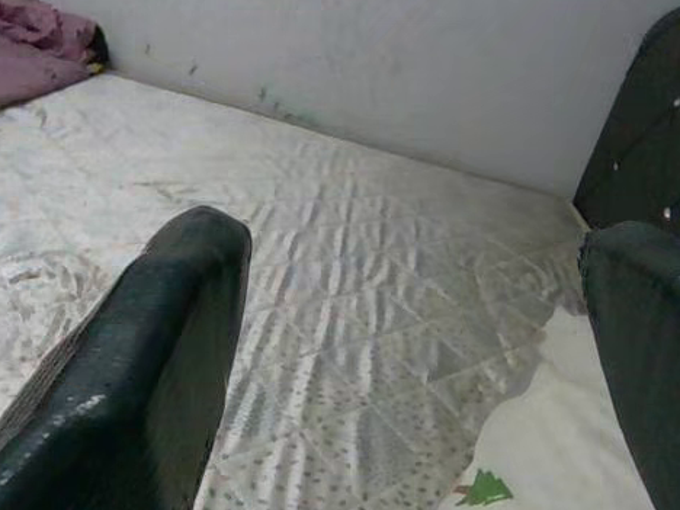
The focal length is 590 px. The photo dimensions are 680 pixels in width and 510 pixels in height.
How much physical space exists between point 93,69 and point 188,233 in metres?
1.435

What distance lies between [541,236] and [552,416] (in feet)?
2.276

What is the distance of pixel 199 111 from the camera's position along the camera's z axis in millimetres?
1330

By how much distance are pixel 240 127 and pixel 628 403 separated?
50.22 inches

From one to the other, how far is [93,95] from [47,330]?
775 mm

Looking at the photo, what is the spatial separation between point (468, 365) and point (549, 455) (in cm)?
26.4

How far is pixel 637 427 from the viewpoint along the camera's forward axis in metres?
0.085

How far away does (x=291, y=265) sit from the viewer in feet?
2.822

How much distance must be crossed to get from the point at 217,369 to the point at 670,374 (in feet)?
0.199

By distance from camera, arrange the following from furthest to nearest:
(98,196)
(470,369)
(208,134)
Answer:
1. (208,134)
2. (98,196)
3. (470,369)

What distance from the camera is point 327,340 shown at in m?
0.731

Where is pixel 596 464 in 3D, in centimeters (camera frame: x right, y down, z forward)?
(20.4, 16.6, 47.7)

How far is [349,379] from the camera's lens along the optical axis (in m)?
0.679

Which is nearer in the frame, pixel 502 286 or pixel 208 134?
pixel 502 286

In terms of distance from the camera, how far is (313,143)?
1.324 metres

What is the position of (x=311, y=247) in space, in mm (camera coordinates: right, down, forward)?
(-43, -12, 916)

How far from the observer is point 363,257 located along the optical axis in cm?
92.8

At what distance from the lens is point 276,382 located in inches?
25.55

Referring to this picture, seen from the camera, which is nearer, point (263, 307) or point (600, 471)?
point (600, 471)

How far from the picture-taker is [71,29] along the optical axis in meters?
1.298

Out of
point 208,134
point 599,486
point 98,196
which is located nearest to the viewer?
point 599,486

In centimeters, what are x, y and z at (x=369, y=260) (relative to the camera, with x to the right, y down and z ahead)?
(4.6, 0.8, 92.2)

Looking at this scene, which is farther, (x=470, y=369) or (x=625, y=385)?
(x=470, y=369)
